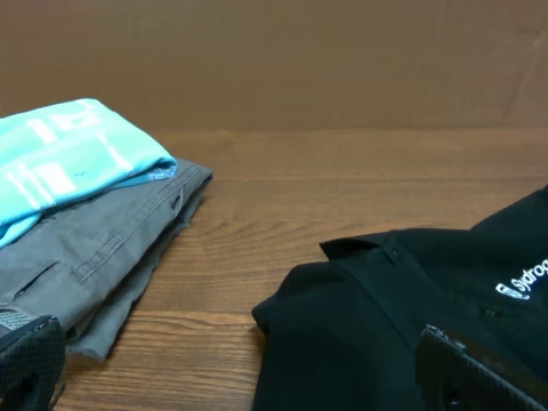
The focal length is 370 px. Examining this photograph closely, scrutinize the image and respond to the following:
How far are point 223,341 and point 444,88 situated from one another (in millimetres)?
505

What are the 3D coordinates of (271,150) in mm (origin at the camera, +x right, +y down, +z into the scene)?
(-5, -81, 545)

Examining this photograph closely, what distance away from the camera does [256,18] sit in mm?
507

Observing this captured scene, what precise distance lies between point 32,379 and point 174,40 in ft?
1.728

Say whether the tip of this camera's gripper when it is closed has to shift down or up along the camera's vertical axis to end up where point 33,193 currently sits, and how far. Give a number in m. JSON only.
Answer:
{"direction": "up", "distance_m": 0.044}

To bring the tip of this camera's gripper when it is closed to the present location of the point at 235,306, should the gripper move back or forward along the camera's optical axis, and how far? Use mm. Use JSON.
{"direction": "forward", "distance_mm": 209}

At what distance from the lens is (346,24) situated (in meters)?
0.517

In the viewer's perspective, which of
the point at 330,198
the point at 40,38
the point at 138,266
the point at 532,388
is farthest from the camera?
the point at 40,38

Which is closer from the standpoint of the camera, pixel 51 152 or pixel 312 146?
pixel 51 152

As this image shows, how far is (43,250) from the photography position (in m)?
0.251

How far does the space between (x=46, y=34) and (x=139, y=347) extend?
482 mm

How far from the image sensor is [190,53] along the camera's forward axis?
530 mm

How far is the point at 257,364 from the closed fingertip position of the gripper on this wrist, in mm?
186

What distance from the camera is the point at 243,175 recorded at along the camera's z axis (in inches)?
19.05

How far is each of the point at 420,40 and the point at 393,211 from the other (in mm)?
274

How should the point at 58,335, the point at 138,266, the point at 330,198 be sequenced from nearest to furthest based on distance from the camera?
the point at 58,335
the point at 138,266
the point at 330,198

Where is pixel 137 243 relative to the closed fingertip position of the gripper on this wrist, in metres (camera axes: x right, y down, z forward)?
(-0.101, -0.003, 0.195)

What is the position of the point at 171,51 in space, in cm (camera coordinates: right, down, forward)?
(-14.9, -22.3, 52.8)

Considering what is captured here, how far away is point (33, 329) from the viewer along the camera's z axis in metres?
0.079

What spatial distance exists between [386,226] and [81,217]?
0.965ft

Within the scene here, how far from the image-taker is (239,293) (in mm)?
316

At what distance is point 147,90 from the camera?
1.841ft

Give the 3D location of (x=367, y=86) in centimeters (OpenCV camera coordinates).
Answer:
(13.9, -17.9, 57.0)

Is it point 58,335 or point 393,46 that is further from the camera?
point 393,46

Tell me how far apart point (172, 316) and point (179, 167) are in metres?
0.156

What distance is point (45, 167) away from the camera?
0.311 metres
